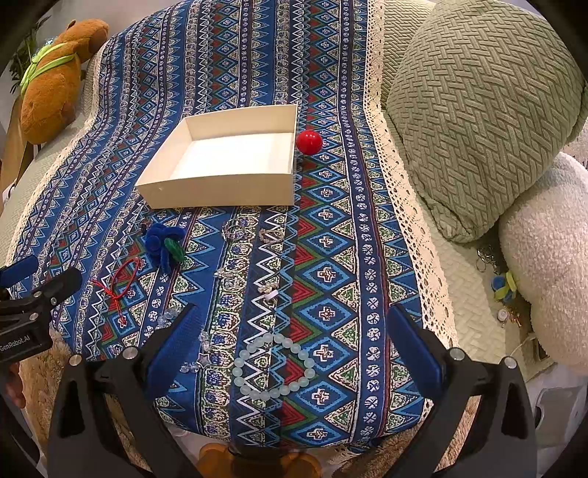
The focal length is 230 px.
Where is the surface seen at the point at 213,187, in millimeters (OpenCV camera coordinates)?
(-85, -62, 231)

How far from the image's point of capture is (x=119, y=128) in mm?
392

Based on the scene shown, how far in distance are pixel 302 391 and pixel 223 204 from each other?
8.38 inches

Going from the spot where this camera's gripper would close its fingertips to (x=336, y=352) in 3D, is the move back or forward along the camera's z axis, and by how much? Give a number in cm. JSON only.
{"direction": "forward", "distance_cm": 3.8}

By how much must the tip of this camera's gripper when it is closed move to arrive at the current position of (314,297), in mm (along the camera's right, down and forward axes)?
(19, 10, 66)

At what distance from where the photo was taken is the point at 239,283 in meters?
0.206

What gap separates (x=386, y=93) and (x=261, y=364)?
515mm

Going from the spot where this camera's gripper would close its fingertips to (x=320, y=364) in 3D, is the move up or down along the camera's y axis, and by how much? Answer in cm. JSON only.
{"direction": "down", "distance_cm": 6.0}

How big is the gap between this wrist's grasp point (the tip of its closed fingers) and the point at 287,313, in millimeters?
63

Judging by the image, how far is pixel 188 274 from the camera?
0.702ft

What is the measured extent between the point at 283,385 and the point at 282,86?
1.624 ft

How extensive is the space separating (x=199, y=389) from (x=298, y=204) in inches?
8.57

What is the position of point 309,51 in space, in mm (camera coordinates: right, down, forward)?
(37, -386, 328)

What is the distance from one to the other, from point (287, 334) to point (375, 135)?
1.100 ft

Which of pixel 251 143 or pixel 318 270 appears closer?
pixel 318 270

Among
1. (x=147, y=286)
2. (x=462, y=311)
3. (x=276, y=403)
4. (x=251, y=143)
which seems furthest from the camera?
(x=251, y=143)

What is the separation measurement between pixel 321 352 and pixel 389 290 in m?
0.084

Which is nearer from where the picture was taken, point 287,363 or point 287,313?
point 287,363

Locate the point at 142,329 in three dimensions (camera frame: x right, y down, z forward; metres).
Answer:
(-0.150, 0.086, 0.181)

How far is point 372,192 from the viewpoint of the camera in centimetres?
26.1

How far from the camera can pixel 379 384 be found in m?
0.149

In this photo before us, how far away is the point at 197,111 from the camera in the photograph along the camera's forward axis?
0.400 m

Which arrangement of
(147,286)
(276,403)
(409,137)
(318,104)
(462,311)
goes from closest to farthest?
(276,403) → (462,311) → (147,286) → (409,137) → (318,104)

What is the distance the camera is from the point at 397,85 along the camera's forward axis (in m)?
0.283

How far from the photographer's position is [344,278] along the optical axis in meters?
0.204

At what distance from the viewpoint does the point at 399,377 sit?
0.489ft

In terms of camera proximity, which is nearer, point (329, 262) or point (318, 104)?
point (329, 262)
